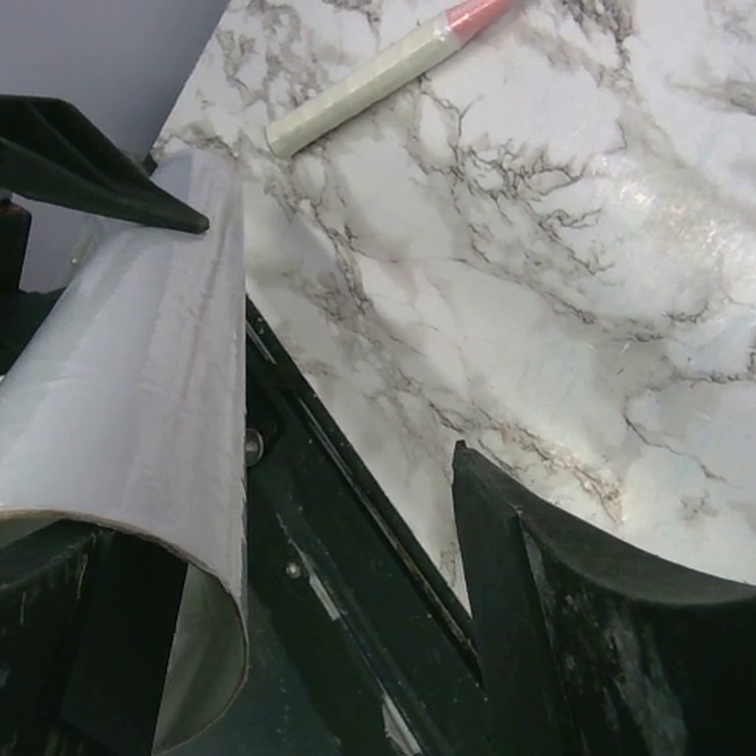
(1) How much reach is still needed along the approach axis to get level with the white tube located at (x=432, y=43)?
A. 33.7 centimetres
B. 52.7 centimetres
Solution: A
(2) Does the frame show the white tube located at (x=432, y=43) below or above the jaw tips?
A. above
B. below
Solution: A
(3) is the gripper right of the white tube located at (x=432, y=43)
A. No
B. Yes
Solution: A
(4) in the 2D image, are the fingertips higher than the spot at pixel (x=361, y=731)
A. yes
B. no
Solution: A
